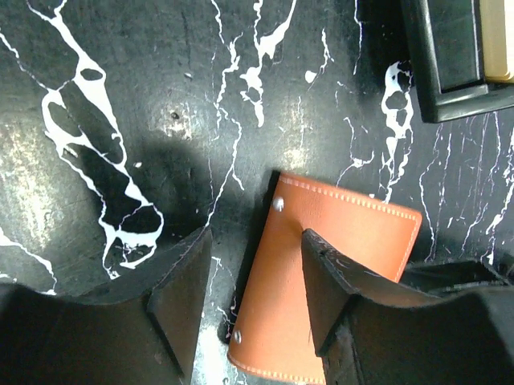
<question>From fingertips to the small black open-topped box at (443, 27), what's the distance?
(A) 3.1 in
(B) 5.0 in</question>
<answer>(B) 5.0 in</answer>
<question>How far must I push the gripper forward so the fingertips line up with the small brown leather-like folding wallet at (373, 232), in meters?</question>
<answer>0.007 m</answer>
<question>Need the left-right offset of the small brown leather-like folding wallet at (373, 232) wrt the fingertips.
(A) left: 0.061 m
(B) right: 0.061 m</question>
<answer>(B) right: 0.061 m</answer>
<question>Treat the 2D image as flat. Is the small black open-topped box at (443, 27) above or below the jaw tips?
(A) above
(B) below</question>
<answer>(A) above</answer>
